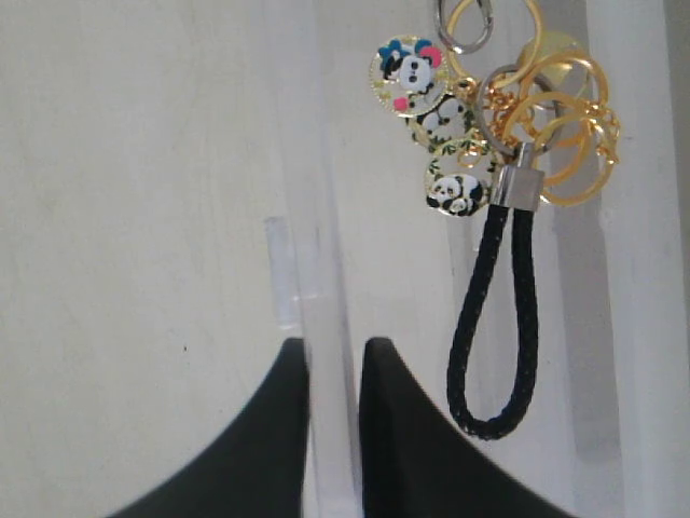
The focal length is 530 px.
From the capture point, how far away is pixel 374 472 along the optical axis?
3.70 inches

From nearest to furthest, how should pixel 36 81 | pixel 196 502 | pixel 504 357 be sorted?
pixel 196 502 < pixel 36 81 < pixel 504 357

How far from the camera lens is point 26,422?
0.225 m

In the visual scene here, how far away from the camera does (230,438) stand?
77 mm

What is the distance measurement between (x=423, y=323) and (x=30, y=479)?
18.4cm

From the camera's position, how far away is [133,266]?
0.753ft

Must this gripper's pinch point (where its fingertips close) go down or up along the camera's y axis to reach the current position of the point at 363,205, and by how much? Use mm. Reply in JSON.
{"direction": "up", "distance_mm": 46}

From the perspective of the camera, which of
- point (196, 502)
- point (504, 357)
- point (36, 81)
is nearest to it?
point (196, 502)

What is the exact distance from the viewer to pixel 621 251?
10.54 inches

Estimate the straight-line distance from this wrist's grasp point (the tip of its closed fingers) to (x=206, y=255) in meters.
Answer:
0.132

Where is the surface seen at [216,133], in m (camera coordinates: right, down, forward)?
(-0.056, -0.045, 0.233)

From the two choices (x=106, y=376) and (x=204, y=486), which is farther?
(x=106, y=376)

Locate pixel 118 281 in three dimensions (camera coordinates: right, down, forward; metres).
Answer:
(-0.096, 0.019, 0.229)

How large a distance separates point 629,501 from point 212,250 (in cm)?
24.9

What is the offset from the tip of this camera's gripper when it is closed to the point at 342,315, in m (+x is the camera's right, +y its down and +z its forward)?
(0.000, 0.005, 0.125)

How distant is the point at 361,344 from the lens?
0.250 m

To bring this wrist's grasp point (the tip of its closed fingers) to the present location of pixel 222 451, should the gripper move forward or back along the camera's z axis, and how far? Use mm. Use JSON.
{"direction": "back", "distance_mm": 47}

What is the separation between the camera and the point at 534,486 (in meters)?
0.268

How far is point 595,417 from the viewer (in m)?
0.271

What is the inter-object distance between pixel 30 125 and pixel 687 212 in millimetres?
312

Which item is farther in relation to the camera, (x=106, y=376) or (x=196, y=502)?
(x=106, y=376)

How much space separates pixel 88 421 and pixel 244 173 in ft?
0.411

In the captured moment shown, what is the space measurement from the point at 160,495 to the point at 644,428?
28.7 cm

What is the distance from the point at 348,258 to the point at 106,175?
0.362 feet

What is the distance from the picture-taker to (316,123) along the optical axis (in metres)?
0.238

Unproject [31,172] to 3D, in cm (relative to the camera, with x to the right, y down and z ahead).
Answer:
(-12.8, -2.7, 22.0)

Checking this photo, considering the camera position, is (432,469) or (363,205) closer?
(432,469)
